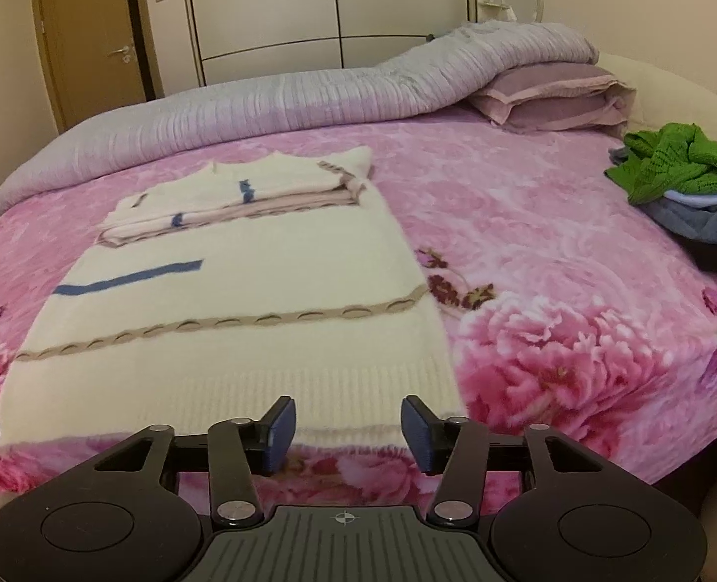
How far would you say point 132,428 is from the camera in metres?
0.219

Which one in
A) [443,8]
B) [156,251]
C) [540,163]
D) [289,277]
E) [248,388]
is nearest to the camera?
[248,388]

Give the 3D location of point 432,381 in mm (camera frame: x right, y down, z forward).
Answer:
(49, 59, 236)

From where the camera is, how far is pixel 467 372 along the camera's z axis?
0.260 metres

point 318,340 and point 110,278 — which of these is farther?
point 110,278

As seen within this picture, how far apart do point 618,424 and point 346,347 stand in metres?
0.282

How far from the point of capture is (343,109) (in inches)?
32.83

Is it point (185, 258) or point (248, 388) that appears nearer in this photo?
point (248, 388)

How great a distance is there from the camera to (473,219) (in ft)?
1.466

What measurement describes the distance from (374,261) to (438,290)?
0.218ft

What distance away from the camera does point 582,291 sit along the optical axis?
31.9 centimetres

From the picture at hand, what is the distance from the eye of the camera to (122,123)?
84.4cm

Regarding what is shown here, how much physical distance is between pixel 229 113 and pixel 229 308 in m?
0.707

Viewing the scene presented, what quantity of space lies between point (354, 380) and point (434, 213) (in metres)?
0.288

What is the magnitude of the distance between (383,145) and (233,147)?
0.355 m

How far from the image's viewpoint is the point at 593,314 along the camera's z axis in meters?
0.293

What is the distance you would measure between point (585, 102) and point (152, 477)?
3.797ft

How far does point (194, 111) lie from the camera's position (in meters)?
0.812

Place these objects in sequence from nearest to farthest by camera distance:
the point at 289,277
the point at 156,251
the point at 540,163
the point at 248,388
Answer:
the point at 248,388
the point at 289,277
the point at 156,251
the point at 540,163

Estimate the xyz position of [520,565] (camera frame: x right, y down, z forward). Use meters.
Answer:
(0.024, 0.039, 0.039)

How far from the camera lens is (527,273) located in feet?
1.141

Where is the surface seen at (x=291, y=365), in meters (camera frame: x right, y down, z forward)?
(-0.048, 0.053, 0.260)
